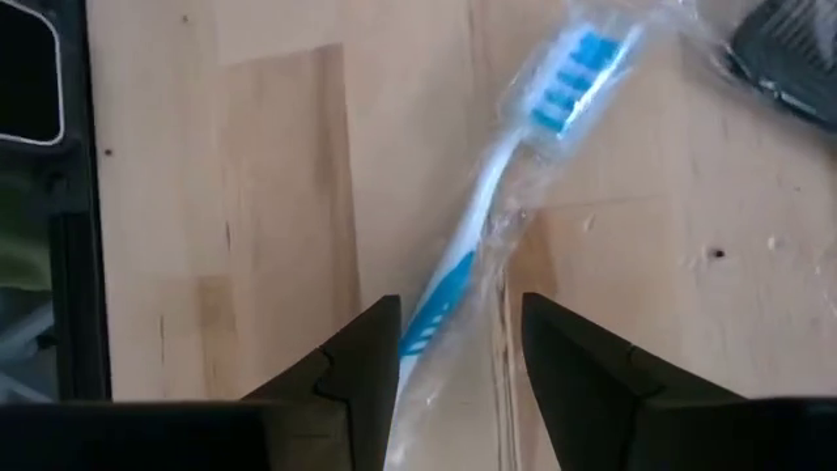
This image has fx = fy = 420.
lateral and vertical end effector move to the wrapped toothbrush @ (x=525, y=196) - 1 in to the right, 1 in up.
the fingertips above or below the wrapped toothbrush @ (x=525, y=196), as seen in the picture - Below.
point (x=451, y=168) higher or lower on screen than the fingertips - Higher.
